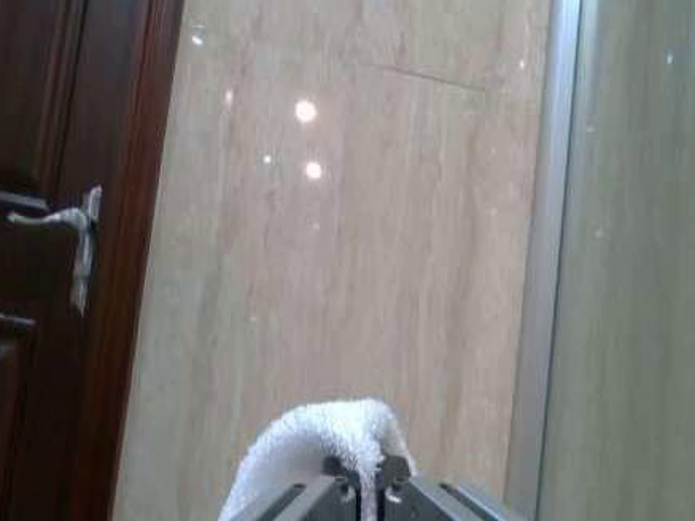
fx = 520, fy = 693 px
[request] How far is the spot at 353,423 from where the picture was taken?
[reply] 20.5 centimetres
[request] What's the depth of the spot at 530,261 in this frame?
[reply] 73.8 centimetres
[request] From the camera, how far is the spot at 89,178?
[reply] 81.8 centimetres
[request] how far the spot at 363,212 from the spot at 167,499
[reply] 39.9 centimetres
